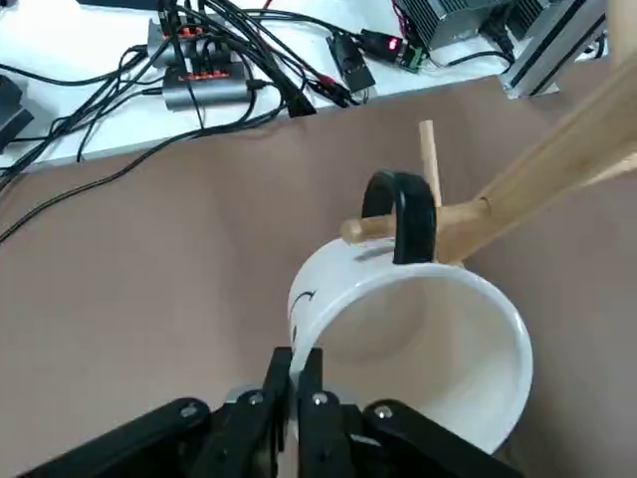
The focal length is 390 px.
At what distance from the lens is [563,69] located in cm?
45.1

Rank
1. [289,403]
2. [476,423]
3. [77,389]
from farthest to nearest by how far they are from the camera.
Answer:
[77,389]
[476,423]
[289,403]

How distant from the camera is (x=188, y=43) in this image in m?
0.433

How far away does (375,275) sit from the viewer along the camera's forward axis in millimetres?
137

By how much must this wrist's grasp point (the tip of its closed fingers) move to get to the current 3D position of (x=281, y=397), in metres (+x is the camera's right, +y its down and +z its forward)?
(-0.004, -0.003, -0.036)

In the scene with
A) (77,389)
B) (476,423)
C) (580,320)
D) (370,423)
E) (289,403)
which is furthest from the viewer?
(580,320)

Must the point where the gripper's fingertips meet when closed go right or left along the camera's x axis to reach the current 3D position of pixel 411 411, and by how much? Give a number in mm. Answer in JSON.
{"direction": "right", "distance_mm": 33}

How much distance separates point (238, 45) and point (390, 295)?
0.350 meters

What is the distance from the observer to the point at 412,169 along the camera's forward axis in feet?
1.451

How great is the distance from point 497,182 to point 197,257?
30.2cm

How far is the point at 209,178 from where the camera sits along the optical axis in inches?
16.69

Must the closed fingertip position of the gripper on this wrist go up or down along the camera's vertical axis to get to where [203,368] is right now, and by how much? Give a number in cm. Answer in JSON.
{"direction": "down", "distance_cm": 6.7}

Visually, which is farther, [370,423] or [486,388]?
[486,388]

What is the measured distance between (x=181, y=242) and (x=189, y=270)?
0.103ft

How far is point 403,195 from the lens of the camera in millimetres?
138

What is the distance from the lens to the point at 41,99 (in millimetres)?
453

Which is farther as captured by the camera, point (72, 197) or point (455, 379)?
point (72, 197)

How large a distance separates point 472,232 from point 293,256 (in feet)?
0.753

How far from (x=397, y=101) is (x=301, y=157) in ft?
0.467

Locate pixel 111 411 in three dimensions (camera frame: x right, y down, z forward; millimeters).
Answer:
(-189, 152, 348)

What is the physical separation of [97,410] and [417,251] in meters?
0.349

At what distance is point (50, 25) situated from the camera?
48.4cm

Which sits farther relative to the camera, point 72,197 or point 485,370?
point 72,197

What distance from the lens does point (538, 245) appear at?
0.425m

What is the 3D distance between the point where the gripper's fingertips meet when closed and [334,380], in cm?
5.5

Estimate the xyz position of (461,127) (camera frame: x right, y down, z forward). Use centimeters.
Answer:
(17.0, -14.0, 46.3)

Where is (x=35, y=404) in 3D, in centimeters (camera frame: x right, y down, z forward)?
(-25.7, 14.5, 34.5)
